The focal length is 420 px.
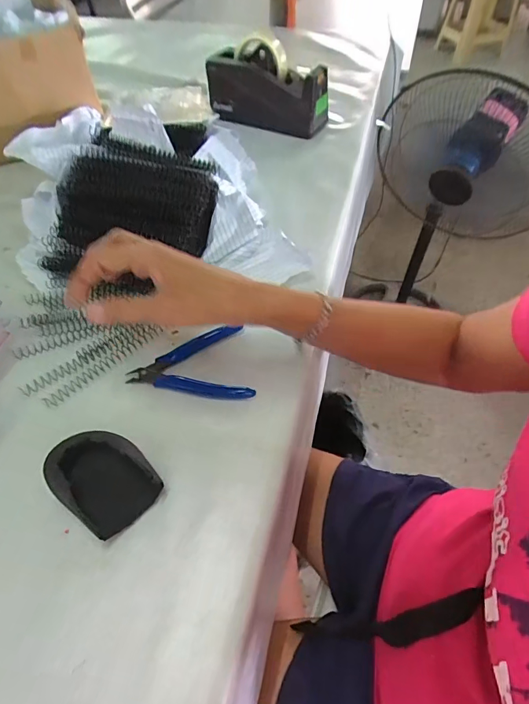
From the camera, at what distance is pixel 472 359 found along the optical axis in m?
0.39

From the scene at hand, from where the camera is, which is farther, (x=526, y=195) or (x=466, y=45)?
(x=466, y=45)

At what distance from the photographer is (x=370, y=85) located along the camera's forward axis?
78.5 cm

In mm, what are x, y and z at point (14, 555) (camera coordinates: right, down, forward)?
(-181, 148, 303)

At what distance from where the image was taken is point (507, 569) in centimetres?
26.2

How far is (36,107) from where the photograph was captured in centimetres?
60.6

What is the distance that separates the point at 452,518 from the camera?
0.40 meters

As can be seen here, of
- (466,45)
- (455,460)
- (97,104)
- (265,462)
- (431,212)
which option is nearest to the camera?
(265,462)

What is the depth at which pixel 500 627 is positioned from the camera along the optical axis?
0.26 m

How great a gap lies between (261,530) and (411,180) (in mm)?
942

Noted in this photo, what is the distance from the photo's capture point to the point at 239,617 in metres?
0.29

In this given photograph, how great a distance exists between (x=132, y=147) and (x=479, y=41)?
7.742 ft

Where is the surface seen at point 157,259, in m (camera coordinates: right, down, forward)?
(-0.080, -0.069, 0.312)

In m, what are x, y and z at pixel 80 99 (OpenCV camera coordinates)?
(-0.273, -0.375, 0.617)

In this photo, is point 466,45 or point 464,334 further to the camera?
point 466,45

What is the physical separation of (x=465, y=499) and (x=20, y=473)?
42.4cm

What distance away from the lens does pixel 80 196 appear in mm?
468

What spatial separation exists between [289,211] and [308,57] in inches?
28.16

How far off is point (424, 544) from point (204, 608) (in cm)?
22.5

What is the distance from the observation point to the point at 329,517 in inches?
20.16

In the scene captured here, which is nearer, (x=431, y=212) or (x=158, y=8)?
(x=431, y=212)

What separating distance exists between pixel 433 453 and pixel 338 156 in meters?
0.88

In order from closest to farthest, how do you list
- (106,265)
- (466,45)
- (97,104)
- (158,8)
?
(106,265) < (97,104) < (158,8) < (466,45)
